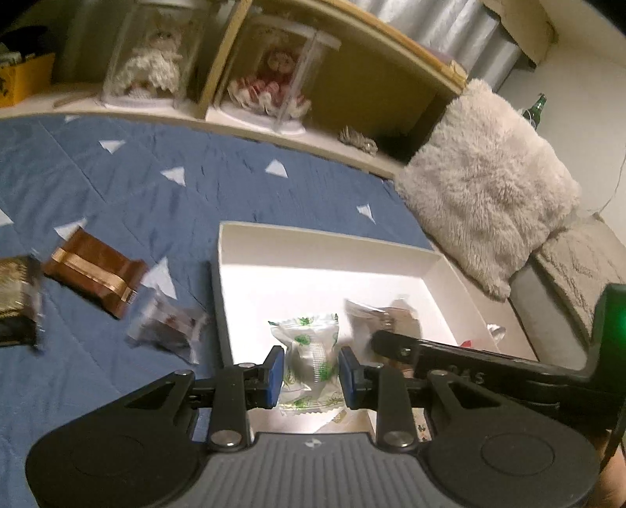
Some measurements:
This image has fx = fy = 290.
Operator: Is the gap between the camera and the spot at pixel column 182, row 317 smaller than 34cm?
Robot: Yes
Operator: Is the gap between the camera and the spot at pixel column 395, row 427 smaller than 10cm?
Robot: Yes
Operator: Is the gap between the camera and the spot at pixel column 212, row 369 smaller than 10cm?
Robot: No
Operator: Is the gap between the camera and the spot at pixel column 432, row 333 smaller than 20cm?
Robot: No
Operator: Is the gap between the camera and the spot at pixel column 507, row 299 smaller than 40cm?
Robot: No
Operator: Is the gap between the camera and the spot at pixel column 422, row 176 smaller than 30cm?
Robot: No
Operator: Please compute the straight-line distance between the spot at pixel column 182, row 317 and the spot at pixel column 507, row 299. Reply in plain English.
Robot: Around 69.9cm, point to point.
